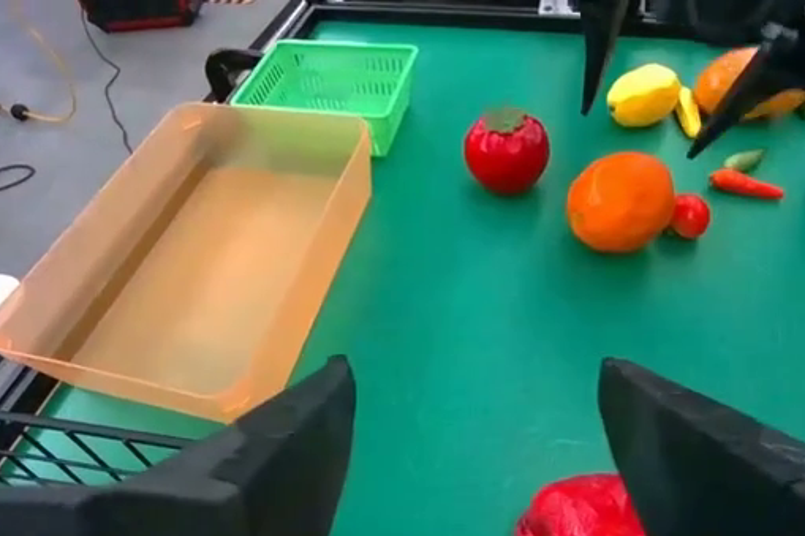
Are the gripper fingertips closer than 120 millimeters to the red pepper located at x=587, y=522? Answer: no
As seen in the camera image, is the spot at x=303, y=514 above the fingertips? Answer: no
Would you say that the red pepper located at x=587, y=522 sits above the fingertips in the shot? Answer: no
